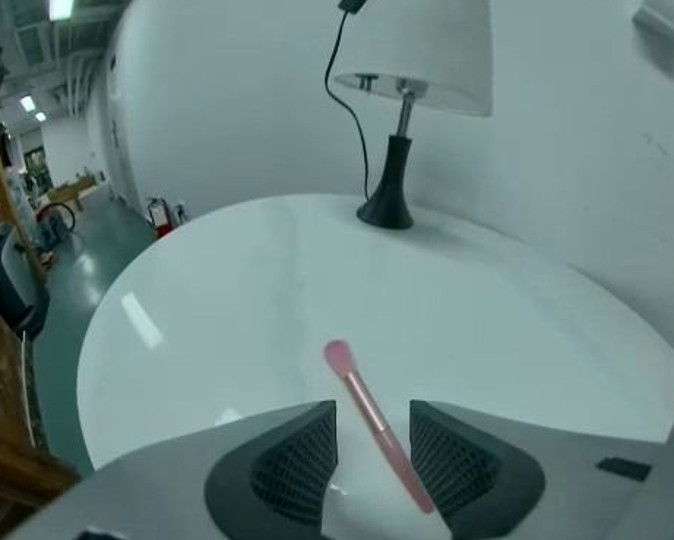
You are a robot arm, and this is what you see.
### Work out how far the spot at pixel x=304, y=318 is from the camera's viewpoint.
Approximately 18.9 cm.

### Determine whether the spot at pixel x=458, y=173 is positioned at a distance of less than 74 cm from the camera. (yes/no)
Yes.

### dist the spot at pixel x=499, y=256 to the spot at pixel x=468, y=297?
About 15.0 cm apart.

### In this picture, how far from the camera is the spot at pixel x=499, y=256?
Roughly 29.8 cm from the viewpoint.

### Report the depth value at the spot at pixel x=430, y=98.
Looks like 21.3 cm.

